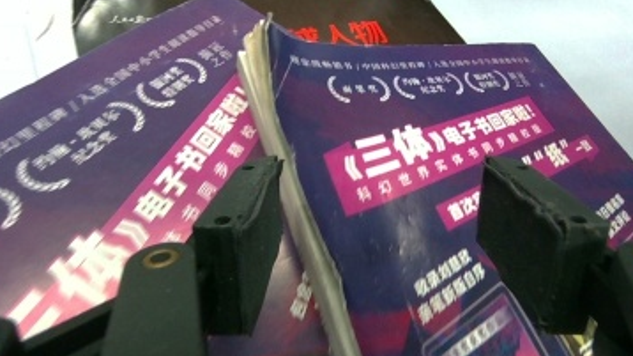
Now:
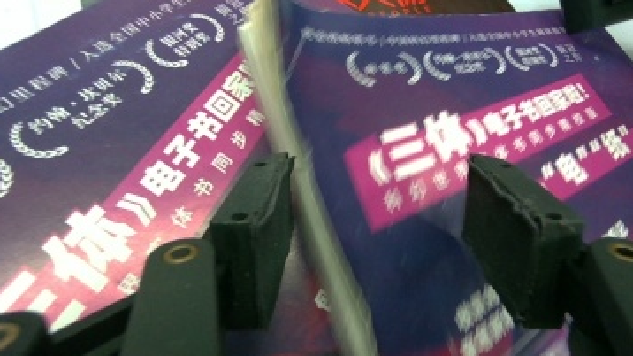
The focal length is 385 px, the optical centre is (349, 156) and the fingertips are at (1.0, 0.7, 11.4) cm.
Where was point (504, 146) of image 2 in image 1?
[460, 153]
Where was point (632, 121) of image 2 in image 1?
[571, 136]
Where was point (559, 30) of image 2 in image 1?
[511, 61]
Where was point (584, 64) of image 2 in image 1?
[531, 89]
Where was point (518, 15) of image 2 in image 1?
[476, 46]
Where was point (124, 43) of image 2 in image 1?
[117, 87]
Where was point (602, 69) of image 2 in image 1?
[546, 94]
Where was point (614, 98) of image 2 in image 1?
[556, 117]
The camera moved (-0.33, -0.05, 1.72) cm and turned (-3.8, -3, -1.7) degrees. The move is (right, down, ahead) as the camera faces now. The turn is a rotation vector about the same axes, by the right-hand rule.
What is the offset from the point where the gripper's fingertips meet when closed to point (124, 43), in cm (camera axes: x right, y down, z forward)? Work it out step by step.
Match in image 1: (117, 87)
Lens distortion: small
Corrected for the turn = (117, 87) rotated by (3.8, 3, 1.7) degrees = (143, 56)
Disparity in x = 143 - 124 = 19 px
Pixels from centre = 143 - 349 = -206 px
Depth = (focal length * move right - pixels from centre * move ahead) / disparity = (385 * (-0.33) - (-206) * 1.72) / 19 = (-127.05 - (-354.32)) / 19 = 227.27 / 19 = 12.0 cm
Right of the camera = (x - centre x) * depth / focal length = (124 - 349) * 12.0 / 385 = -7.0 cm
Down from the camera = (y - centre y) * depth / focal length = (43 - 156) * 12.0 / 385 = -3.5 cm
From the fingertips = (right, down, depth) - fingertips = (-7.0, -3.5, 12.0) - (1.0, 0.7, 11.4) = (-8.0, -4.2, 0.6) cm
Between the fingers? no
